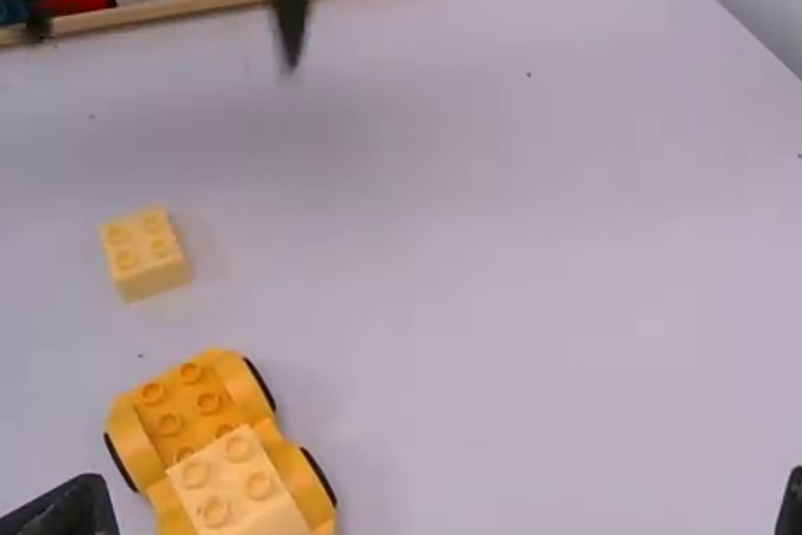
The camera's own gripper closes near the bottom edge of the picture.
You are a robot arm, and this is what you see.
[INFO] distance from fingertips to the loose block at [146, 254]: 26.0 centimetres
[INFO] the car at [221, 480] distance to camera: 23.3 centimetres
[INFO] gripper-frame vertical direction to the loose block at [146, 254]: down
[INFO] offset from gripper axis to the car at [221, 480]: left by 7.8 centimetres / down by 9.7 centimetres
